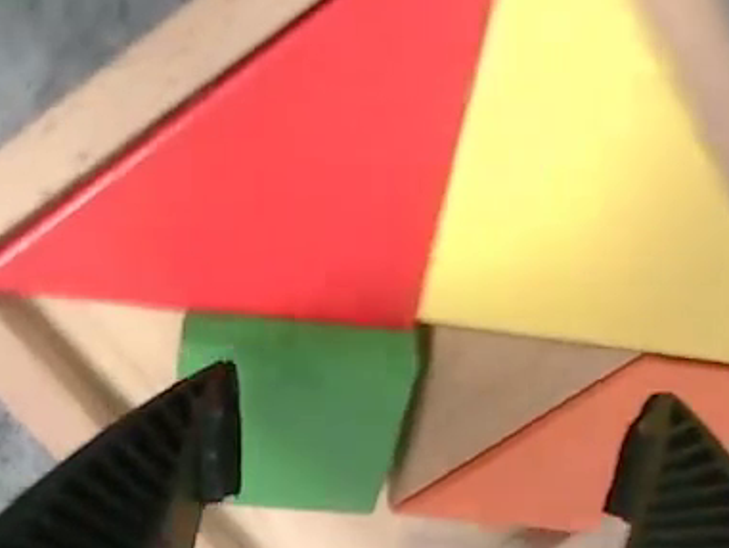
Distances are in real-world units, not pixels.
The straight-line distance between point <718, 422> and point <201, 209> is 0.095 m.
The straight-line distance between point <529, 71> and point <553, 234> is 0.026 m.
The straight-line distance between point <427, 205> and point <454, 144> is 0.010 m.
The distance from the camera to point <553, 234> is 0.135 m.
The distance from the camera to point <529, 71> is 0.125 m.
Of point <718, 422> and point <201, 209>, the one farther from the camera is point <718, 422>.
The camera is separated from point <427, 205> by 0.131 m.
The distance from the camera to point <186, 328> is 0.133 m.
